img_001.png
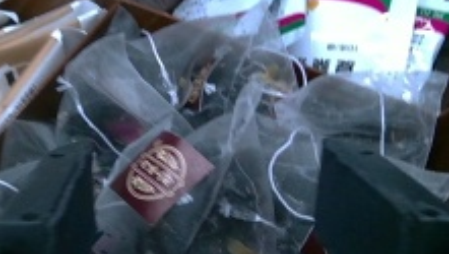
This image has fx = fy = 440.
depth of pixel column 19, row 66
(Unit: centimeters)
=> 14.3 cm.
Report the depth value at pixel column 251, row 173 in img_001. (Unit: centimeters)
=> 12.5 cm.
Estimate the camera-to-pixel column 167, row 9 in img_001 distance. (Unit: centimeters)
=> 21.3 cm.
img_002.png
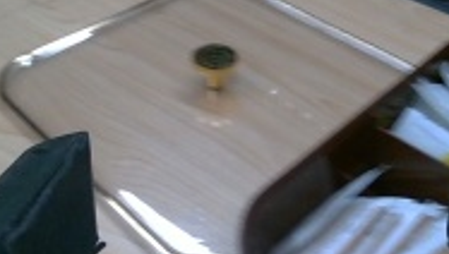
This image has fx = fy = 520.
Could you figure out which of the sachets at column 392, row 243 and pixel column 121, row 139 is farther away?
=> Pixel column 121, row 139.
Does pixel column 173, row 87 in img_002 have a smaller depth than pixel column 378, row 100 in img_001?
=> No.
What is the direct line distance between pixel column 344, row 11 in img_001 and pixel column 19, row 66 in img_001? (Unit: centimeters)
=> 13.1 cm.
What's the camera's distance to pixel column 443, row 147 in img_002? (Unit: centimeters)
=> 28.2 cm.
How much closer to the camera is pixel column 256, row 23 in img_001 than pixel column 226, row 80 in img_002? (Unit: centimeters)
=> 23.2 cm.
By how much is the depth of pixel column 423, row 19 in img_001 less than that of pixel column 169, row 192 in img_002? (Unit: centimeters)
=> 11.8 cm.
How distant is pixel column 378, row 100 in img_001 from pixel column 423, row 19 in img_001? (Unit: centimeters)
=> 7.0 cm.
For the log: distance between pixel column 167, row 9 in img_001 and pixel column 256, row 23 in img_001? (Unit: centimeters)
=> 6.5 cm.
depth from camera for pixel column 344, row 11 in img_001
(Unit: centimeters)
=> 19.2 cm.
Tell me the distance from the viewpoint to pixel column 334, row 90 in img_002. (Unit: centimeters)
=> 38.9 cm.
